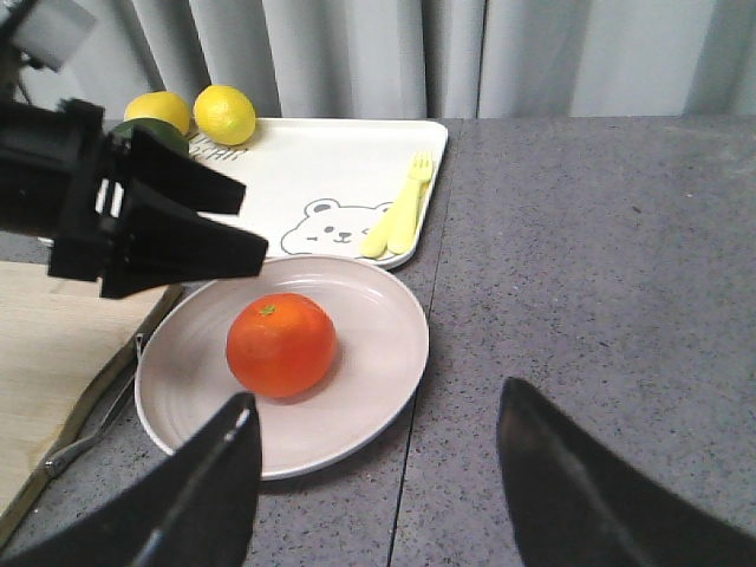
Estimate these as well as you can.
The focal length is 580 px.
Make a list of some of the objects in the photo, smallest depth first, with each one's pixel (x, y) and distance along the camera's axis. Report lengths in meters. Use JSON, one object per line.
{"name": "wooden cutting board", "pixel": [63, 344], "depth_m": 0.435}
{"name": "yellow plastic utensil", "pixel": [375, 245], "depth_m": 0.506}
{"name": "yellow plastic utensil", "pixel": [402, 235], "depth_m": 0.508}
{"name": "white tray", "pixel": [314, 186], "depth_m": 0.605}
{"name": "yellow lemon", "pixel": [225, 113], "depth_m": 0.649}
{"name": "yellow lemon", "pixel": [170, 108], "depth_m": 0.676}

